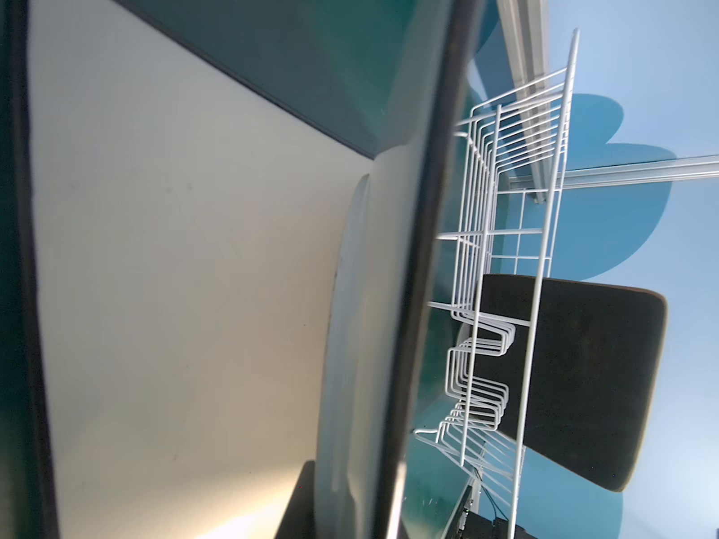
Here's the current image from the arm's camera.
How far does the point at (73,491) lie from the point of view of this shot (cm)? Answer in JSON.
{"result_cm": 8.1}
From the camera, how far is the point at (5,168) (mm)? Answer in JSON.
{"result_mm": 73}
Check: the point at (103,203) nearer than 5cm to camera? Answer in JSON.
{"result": false}
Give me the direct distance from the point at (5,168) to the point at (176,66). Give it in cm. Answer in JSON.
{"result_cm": 6.1}
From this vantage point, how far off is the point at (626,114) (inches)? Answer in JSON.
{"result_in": 21.9}
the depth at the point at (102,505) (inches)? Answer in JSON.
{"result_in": 3.4}
